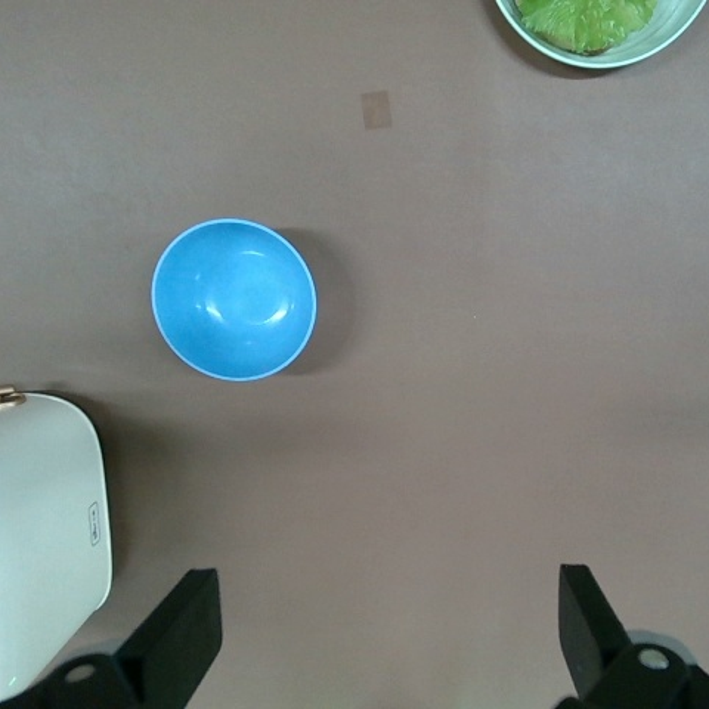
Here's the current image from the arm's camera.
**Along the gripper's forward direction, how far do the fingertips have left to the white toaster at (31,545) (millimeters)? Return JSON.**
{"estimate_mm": 270}

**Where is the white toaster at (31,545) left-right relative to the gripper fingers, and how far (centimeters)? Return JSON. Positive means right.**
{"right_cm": -30.0}

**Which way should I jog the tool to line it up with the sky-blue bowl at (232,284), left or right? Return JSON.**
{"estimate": "left"}

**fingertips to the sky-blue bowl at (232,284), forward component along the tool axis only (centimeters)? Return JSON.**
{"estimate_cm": 35.7}

